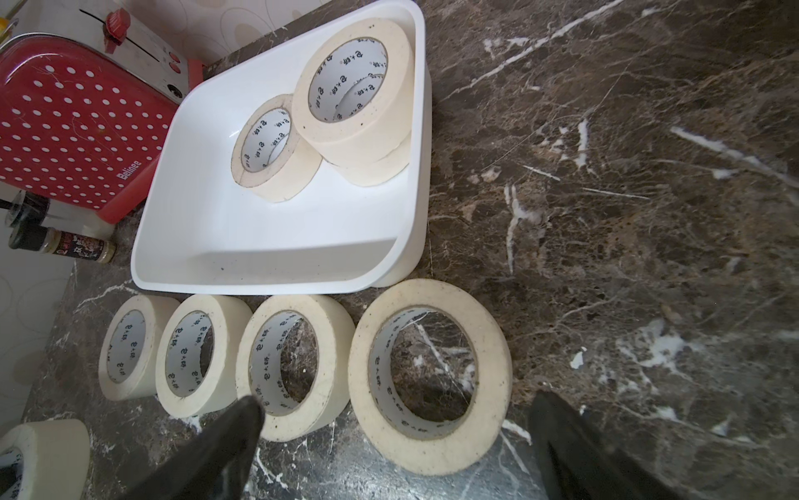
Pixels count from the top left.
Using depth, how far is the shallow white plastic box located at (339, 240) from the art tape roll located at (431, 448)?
189 mm

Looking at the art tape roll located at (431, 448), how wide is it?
113 mm

